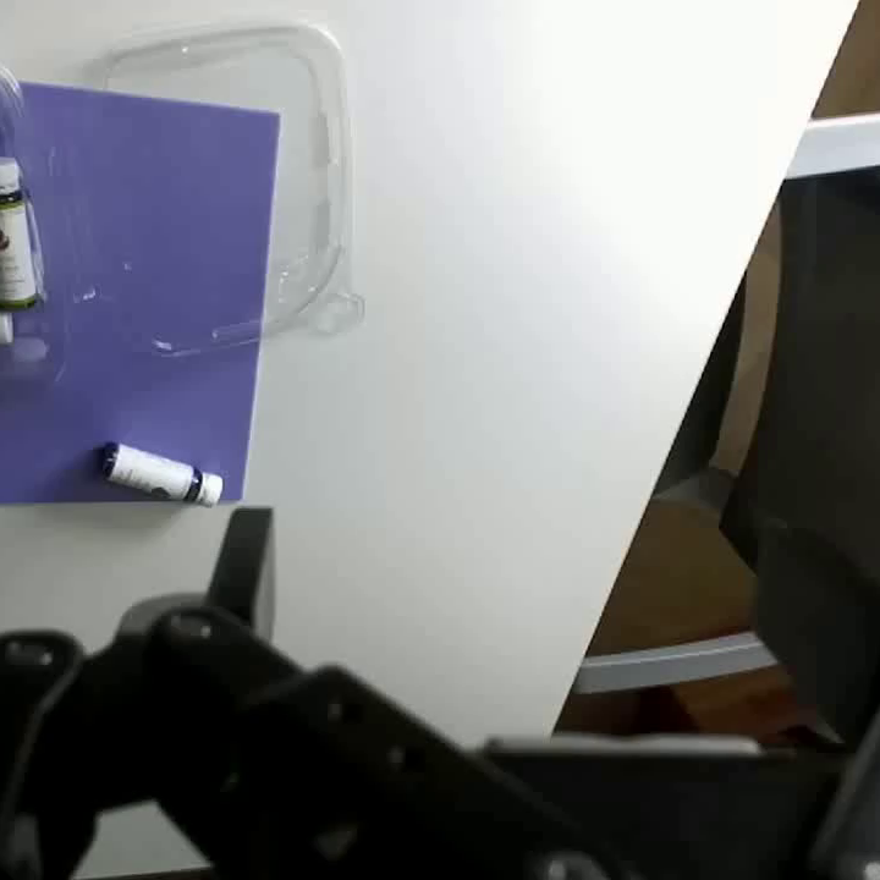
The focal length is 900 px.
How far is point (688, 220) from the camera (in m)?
0.594
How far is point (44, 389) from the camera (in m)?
0.542
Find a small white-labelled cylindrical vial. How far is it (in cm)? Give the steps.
Location: (165, 478)
Endpoints: (101, 459), (220, 494)
Span in the image = sqrt((220 - 101)^2 + (494 - 459)^2) = 124 px
Actual span ≈ 7.8 cm
Depth = focal length * actual span / span in the image = 900 * 7.8 / 124 = 56.6 cm
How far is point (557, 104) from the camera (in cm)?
52.9
